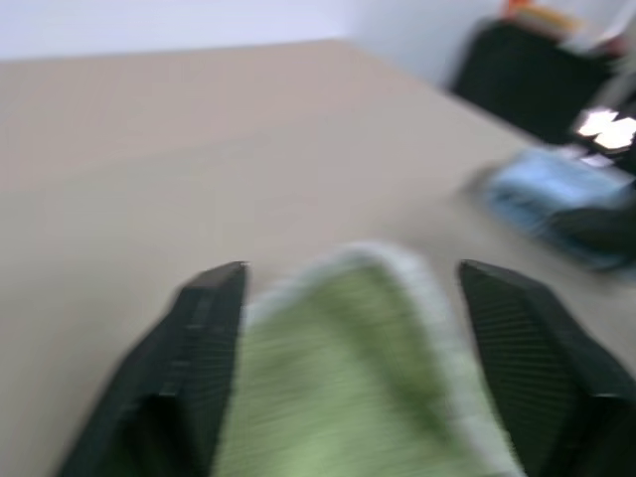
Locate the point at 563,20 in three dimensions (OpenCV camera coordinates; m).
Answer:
(0.546, -0.490, 0.861)

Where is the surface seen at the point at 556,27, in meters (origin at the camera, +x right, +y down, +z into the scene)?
(0.530, -0.474, 0.862)

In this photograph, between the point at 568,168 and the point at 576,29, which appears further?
the point at 576,29

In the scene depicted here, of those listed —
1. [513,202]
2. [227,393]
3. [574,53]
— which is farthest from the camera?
[574,53]

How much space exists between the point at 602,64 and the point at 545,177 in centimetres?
64.8

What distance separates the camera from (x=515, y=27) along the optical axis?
0.86 metres

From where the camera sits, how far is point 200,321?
0.07 metres

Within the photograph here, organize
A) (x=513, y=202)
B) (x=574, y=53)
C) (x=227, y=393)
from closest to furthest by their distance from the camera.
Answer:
1. (x=227, y=393)
2. (x=513, y=202)
3. (x=574, y=53)

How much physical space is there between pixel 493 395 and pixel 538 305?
2.7cm

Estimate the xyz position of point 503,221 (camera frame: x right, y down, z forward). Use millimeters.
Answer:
(170, -18, 361)

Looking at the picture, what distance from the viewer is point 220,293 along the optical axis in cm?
8.0

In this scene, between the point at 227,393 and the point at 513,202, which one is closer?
the point at 227,393

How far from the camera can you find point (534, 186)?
353 mm

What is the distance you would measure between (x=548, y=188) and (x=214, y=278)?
35.9cm

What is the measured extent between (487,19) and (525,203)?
80.4cm

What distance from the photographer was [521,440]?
7.4 cm

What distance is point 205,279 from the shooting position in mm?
86

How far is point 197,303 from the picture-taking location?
0.241 ft

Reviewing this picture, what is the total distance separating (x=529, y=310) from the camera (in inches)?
2.83

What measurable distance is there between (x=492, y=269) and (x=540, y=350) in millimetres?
28

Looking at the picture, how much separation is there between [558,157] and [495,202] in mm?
106

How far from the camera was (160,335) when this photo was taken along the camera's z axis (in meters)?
0.07
